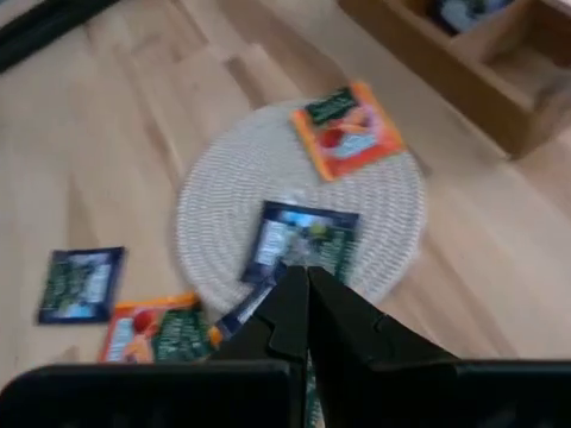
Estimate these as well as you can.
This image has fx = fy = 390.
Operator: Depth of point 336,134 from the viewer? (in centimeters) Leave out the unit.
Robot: 30.9
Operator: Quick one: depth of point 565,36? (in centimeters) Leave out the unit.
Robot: 26.8
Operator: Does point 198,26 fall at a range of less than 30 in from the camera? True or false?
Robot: true
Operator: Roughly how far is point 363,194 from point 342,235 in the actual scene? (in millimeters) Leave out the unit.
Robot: 38
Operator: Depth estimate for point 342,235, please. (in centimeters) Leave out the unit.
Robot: 27.2
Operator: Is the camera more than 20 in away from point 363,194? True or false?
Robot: false
